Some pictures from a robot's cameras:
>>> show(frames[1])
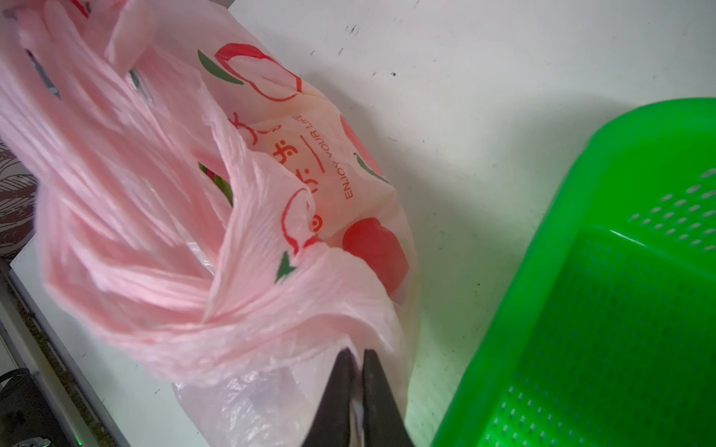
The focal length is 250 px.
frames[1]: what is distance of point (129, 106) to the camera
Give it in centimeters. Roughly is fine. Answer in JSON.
{"value_cm": 10}

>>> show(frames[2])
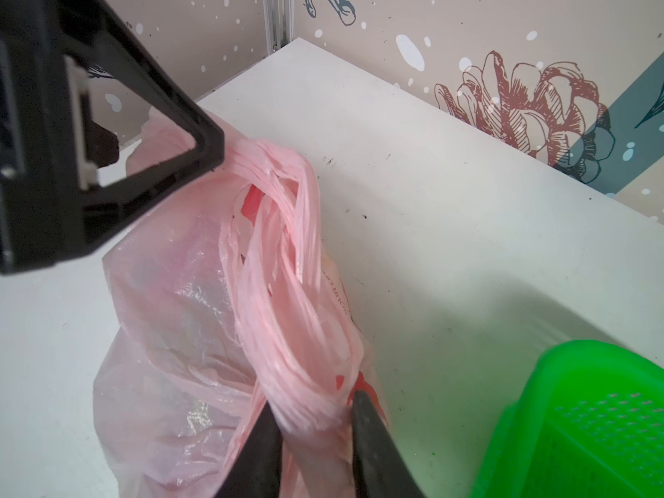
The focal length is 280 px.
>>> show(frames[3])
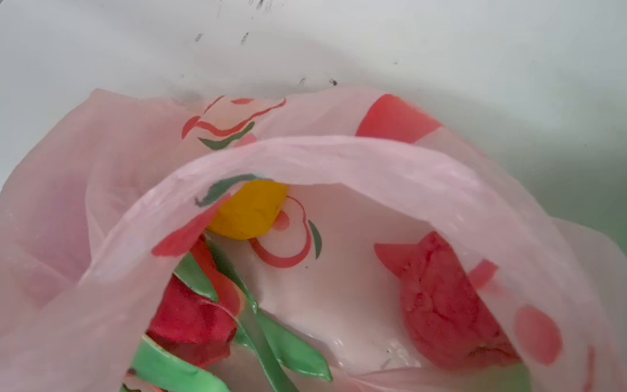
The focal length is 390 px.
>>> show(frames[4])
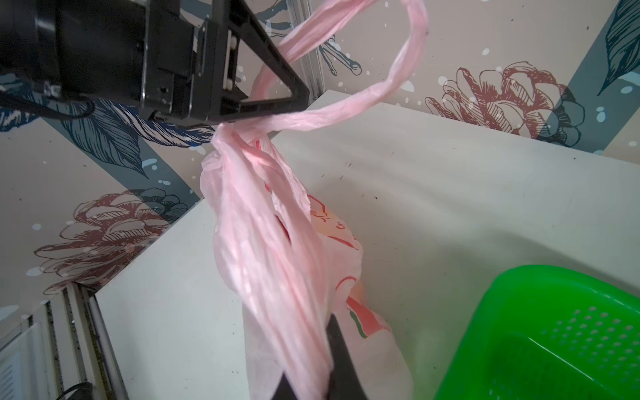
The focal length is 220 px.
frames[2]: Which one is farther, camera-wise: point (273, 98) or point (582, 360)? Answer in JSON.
{"value": "point (273, 98)"}

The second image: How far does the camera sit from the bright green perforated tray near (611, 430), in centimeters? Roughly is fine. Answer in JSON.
{"value_cm": 24}

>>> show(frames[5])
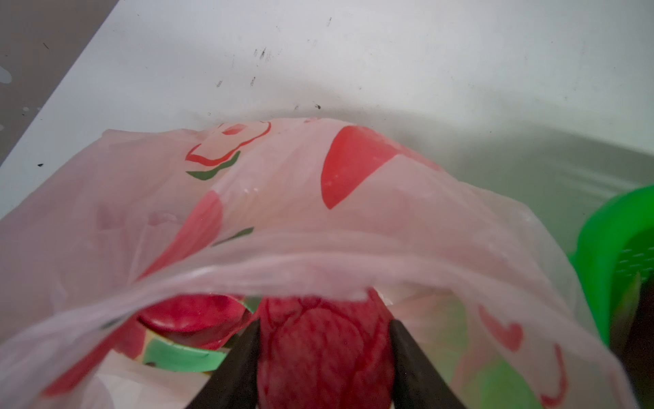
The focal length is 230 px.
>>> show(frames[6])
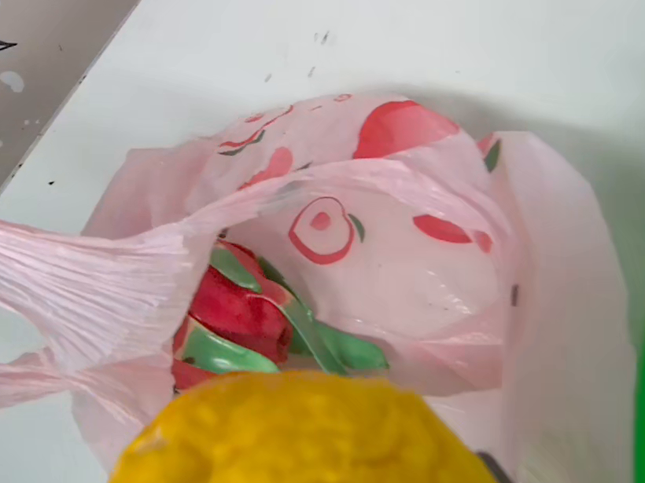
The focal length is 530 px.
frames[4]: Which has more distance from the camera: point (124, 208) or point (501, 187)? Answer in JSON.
{"value": "point (124, 208)"}

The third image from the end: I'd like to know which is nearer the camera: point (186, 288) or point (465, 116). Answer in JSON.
{"value": "point (186, 288)"}

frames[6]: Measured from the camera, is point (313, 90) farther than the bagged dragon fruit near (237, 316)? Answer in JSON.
{"value": true}

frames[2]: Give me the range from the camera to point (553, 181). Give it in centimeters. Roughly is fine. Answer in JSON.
{"value_cm": 43}

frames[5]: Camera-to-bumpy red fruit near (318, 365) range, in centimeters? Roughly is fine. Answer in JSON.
{"value_cm": 7}

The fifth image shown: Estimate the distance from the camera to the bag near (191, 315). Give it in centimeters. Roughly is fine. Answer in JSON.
{"value_cm": 14}

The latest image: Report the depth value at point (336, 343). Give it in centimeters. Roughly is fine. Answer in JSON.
{"value_cm": 34}

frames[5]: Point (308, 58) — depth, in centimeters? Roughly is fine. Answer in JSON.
{"value_cm": 26}

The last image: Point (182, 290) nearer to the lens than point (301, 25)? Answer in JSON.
{"value": true}

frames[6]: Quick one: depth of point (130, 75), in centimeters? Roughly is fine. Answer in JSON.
{"value_cm": 51}

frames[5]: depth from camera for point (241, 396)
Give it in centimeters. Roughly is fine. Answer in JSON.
{"value_cm": 7}

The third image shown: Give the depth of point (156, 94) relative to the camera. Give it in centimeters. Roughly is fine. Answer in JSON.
{"value_cm": 30}

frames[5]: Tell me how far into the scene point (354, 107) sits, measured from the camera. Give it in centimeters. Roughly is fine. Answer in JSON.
{"value_cm": 24}

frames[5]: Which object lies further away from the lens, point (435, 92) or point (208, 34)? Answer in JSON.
{"value": "point (208, 34)"}

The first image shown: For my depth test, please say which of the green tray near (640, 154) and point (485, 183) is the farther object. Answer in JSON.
{"value": "point (485, 183)"}

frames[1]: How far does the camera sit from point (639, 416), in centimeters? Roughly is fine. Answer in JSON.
{"value_cm": 17}

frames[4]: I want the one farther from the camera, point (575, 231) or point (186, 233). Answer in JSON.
{"value": "point (186, 233)"}

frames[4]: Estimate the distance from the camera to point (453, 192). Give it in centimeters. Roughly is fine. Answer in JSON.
{"value_cm": 39}

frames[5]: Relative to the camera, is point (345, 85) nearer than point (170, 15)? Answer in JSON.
{"value": true}

